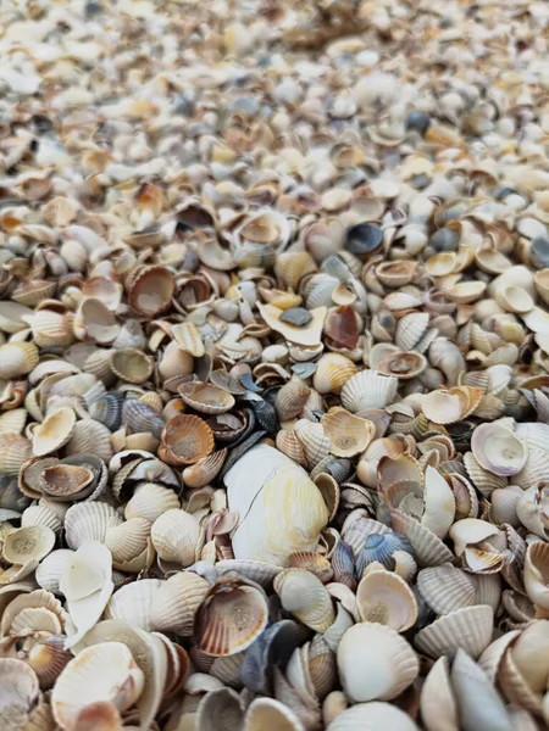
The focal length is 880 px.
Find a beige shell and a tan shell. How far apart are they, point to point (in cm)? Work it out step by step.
Beige shell: at (96, 681), depth ≈ 26.2 cm
Tan shell: at (229, 617), depth ≈ 27.6 cm
Gap across the image ≈ 4.2 cm
Depth gap = 27.6 - 26.2 = 1.4 cm
Total distance = √(gap across the image² + depth gap²) = √(4.2² + 1.4²) = 4.4 cm
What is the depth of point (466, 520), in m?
0.301
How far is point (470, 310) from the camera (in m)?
0.393
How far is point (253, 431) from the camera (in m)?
0.342
